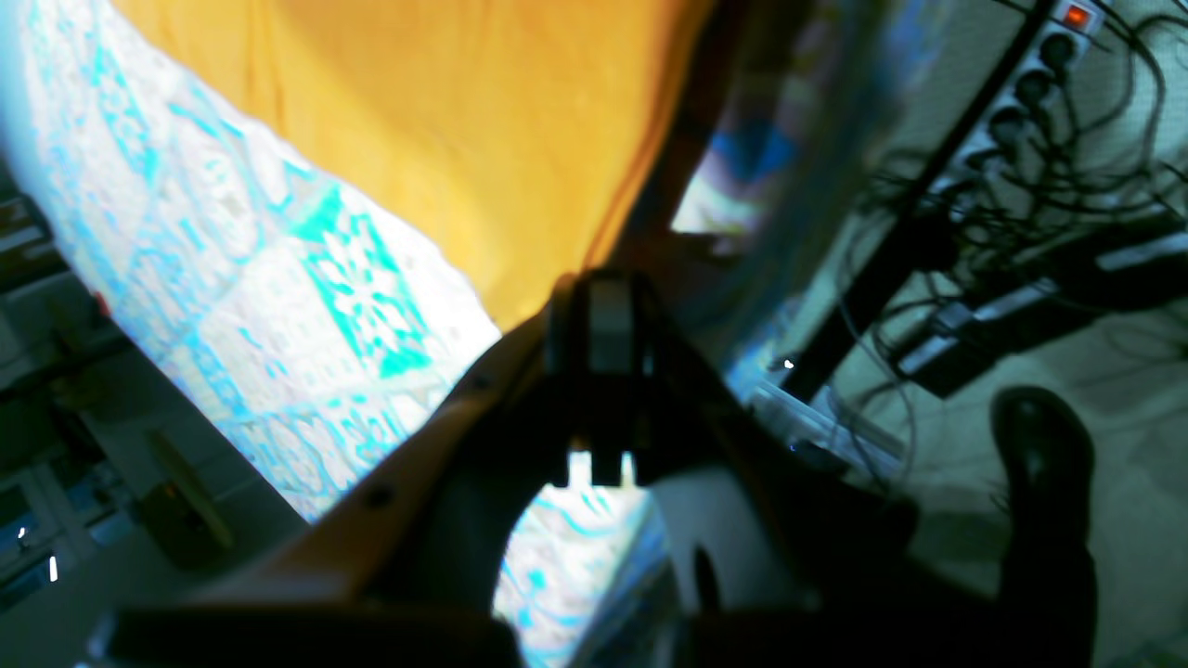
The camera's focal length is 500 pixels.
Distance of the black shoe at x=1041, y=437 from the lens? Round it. 72 centimeters.
